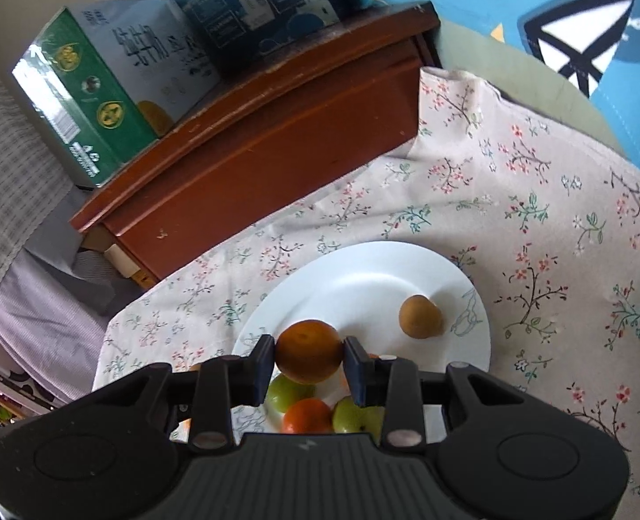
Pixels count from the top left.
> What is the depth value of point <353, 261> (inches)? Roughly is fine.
11 in
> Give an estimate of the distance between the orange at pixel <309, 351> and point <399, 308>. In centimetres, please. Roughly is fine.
13 cm
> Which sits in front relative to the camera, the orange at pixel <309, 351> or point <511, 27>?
the orange at pixel <309, 351>
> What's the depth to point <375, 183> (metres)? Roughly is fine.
0.36 m
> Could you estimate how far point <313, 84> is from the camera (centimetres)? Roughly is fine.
30 cm
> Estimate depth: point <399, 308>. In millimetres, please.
241 mm
